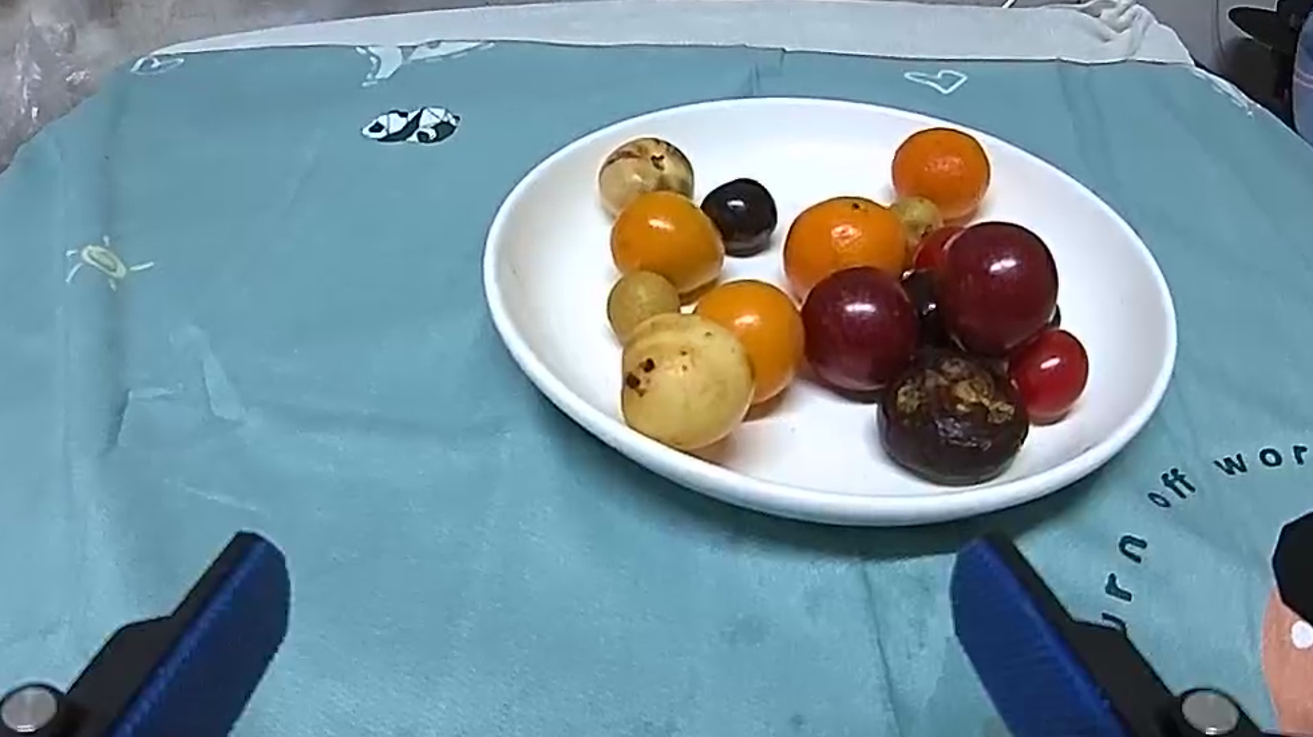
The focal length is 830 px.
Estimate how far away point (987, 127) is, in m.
0.425
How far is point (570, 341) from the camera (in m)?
0.282
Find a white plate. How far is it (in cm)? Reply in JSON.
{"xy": [1127, 285], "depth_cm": 27.4}
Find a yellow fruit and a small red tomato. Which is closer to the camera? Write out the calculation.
Yellow fruit: at (685, 379), depth ≈ 20.8 cm
Small red tomato: at (1049, 372), depth ≈ 23.4 cm
Compare the depths: 20.8 < 23.4
Closer to the camera: yellow fruit
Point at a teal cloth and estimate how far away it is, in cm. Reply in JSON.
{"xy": [297, 392], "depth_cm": 27.5}
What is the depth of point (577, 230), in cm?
33.0
